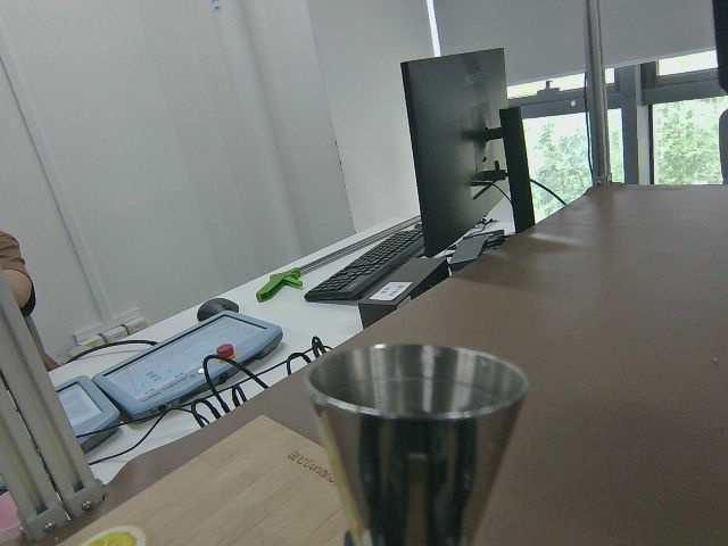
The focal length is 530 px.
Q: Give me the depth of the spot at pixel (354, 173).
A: Roughly 2399 millimeters from the viewpoint.
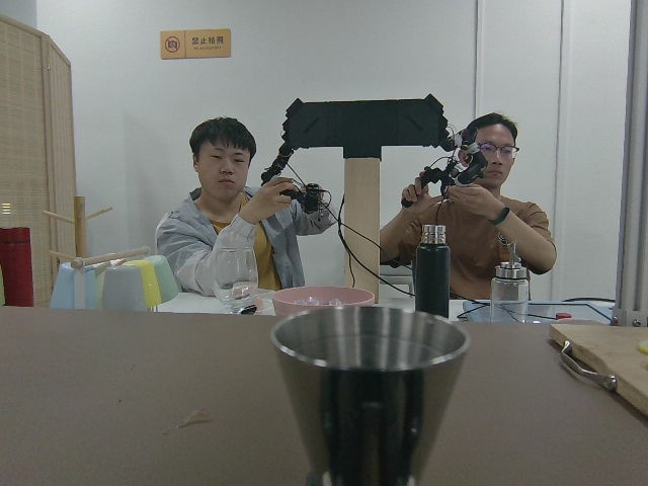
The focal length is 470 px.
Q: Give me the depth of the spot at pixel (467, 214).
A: Roughly 1626 millimeters from the viewpoint.
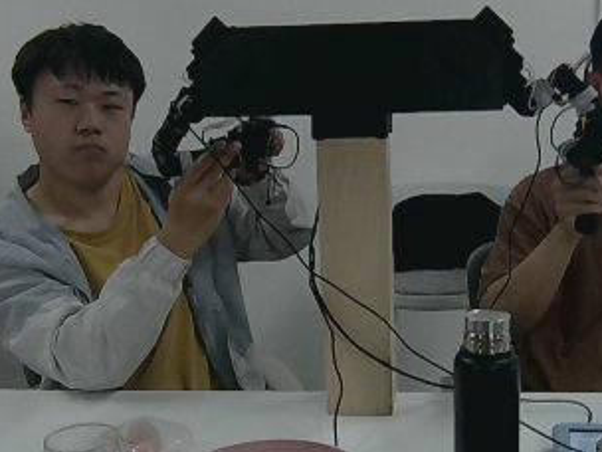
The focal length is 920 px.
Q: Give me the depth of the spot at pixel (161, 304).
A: Roughly 1303 millimeters from the viewpoint.
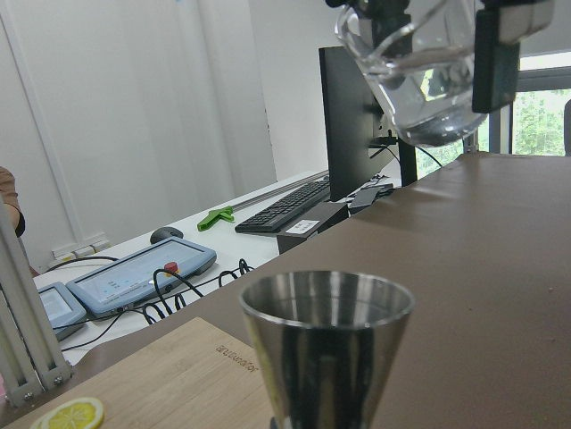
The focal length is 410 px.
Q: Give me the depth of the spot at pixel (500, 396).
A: Roughly 389 millimeters from the viewpoint.
